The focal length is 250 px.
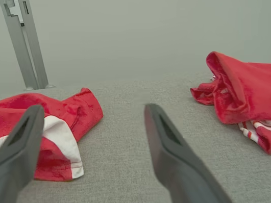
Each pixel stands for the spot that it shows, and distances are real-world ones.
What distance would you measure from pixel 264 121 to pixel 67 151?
226 millimetres

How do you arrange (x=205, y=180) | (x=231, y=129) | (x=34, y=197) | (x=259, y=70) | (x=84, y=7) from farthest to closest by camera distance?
(x=84, y=7), (x=259, y=70), (x=231, y=129), (x=34, y=197), (x=205, y=180)

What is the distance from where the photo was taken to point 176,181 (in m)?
0.081

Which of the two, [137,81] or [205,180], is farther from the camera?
[137,81]

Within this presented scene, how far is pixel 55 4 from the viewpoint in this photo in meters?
0.659

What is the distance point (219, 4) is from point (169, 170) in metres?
0.741

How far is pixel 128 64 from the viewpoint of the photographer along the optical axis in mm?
778

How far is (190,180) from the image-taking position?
7.8 cm

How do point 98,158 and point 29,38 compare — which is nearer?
point 98,158

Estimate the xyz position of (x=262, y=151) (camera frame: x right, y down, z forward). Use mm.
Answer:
(133, 53, 302)

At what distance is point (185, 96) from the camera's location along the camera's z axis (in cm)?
40.9

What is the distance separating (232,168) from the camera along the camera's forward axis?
28.0 cm

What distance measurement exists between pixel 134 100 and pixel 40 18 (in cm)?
44.3

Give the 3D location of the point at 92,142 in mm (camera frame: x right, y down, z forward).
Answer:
(-53, 51, 312)

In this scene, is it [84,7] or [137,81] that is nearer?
[137,81]

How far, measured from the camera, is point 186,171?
3.17 inches

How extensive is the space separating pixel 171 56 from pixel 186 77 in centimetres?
32.8

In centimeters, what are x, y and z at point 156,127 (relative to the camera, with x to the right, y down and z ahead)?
(0.7, 1.0, 9.7)

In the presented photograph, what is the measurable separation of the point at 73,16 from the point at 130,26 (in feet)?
0.535

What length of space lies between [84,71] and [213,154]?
1.805 ft

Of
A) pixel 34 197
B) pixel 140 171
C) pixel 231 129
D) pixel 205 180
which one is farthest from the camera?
pixel 231 129

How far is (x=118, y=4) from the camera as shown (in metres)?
0.687

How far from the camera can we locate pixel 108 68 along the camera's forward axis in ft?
2.542
